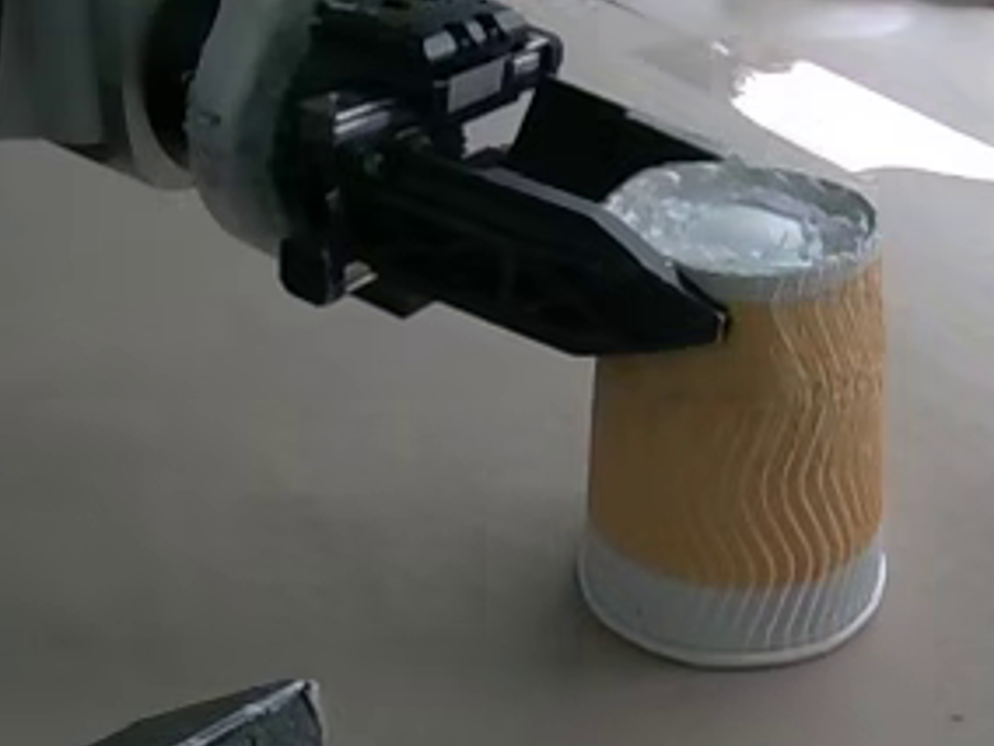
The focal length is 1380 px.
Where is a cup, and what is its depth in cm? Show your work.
Position in the image: (729, 551)
Edges: (731, 162), (731, 667)
Size in pixels = 667 - 162 = 505 px
Real size ~ 10.5 cm
Distance = focal length * real size / size in pixels = 1380 * 10.5 / 505 = 28.7 cm
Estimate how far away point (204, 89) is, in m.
0.265
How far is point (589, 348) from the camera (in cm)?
26.0
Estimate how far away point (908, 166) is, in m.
0.490
